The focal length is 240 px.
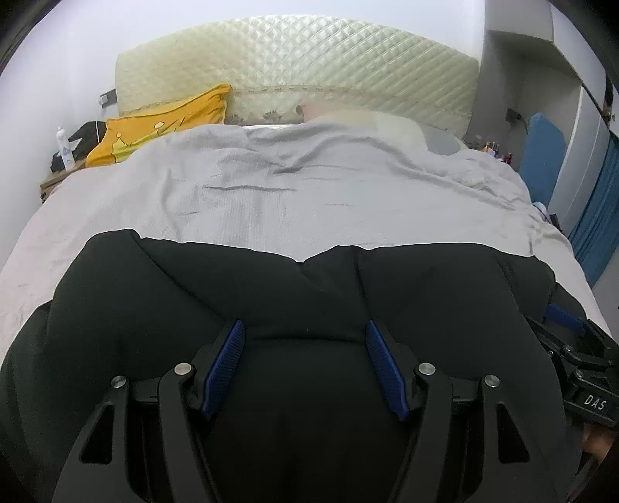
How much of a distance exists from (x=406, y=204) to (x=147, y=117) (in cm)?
98.3

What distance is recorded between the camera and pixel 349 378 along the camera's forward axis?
0.100 metres

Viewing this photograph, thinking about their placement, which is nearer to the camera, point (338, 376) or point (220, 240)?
point (338, 376)

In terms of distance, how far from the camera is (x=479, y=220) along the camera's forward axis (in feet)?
1.335

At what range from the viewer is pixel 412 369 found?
0.256 ft

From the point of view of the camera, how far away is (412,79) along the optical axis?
73.5cm

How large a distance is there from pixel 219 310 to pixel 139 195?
38.3 cm

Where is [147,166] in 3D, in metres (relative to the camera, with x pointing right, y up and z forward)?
(-0.340, 0.200, 0.412)

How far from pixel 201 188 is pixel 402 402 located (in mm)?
430

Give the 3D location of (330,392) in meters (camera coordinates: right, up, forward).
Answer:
(0.012, -0.060, 0.095)

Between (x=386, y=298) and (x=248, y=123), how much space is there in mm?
989

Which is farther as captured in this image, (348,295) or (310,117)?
(310,117)

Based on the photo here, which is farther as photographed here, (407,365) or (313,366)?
(313,366)

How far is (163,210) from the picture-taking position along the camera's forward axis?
351 mm

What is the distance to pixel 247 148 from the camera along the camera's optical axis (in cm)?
45.4

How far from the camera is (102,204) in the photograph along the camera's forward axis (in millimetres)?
355

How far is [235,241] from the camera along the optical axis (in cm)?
33.5

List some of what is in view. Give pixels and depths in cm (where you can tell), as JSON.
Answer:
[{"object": "grey bedspread", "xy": [310, 194], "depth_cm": 43.8}, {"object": "bottle", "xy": [64, 149]}, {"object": "quilted cream headboard", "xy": [302, 70], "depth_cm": 74.0}, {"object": "pale pillow", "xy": [368, 124]}, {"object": "yellow cushion", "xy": [163, 132]}, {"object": "large black garment", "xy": [302, 294], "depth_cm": 13.1}]
